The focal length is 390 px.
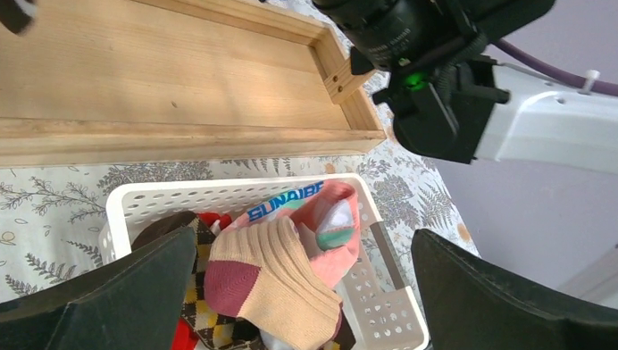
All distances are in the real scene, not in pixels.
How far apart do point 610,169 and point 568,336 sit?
0.895 ft

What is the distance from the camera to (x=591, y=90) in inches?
10.43

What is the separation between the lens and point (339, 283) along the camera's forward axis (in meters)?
0.475

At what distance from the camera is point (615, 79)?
661mm

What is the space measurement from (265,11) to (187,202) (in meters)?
0.368

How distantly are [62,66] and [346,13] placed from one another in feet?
0.978

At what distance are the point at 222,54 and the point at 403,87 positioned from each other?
0.349 m

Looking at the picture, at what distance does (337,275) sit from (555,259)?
572mm

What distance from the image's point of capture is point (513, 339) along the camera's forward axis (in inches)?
2.96

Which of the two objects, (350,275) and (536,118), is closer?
(536,118)

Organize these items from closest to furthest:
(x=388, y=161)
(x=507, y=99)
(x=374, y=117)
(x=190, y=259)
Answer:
(x=190, y=259) < (x=507, y=99) < (x=374, y=117) < (x=388, y=161)

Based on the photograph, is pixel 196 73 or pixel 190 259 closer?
pixel 190 259

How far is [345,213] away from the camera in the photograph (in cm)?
42.1

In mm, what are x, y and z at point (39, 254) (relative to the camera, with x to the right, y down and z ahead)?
(-209, 61, 293)

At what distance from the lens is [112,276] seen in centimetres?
9.3

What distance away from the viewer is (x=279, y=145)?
0.477 m

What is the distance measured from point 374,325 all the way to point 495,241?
48.7cm

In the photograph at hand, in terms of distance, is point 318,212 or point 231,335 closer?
point 231,335

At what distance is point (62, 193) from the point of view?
1.065ft

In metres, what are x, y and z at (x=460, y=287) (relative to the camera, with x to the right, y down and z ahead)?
(0.041, 0.030, 0.101)

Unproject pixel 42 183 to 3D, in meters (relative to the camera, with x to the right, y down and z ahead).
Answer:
(-0.223, 0.007, 0.318)

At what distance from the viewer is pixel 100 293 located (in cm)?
8.2

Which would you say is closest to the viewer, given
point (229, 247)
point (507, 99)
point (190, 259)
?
point (190, 259)
